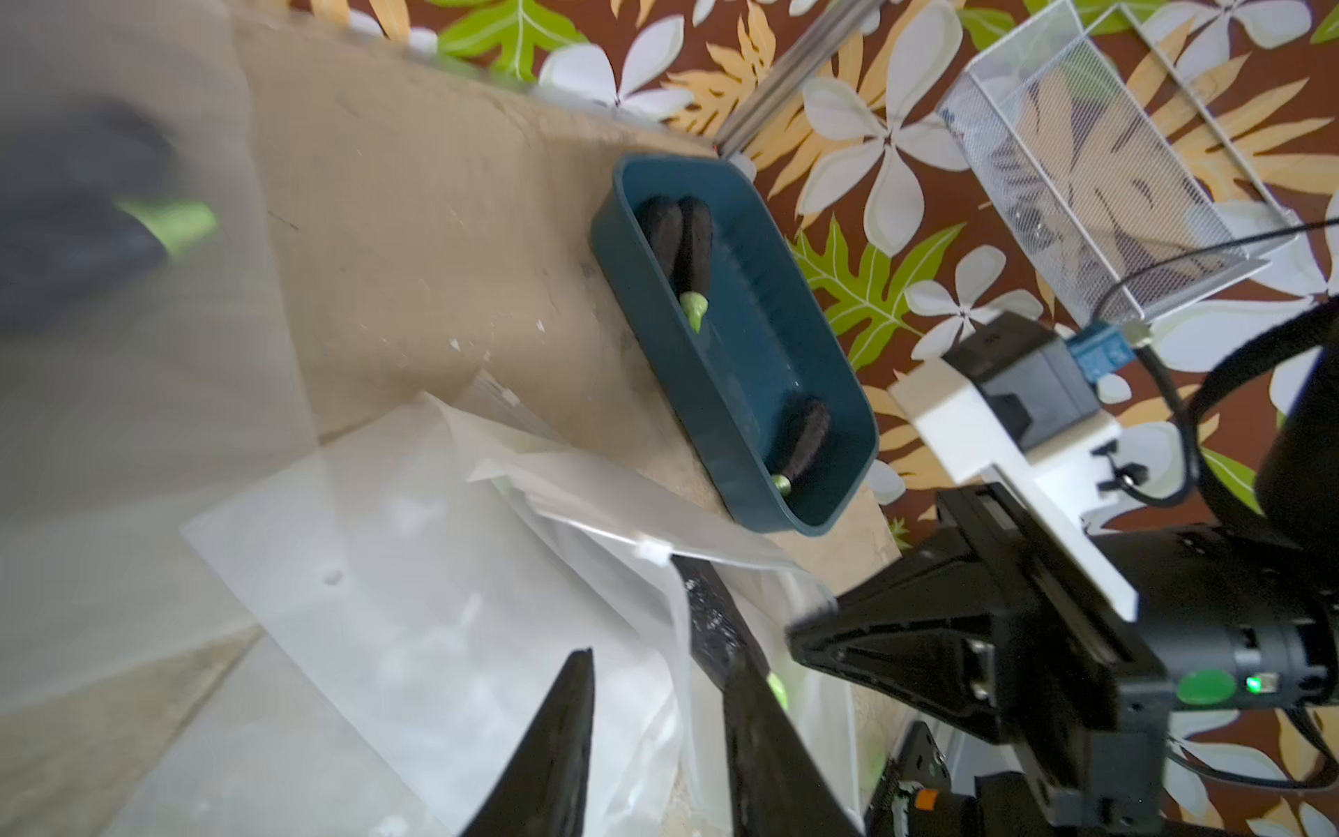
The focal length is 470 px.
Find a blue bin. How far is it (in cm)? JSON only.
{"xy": [764, 358], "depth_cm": 56.4}
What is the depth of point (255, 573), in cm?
21.5
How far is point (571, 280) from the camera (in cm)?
40.8
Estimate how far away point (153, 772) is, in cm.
17.9
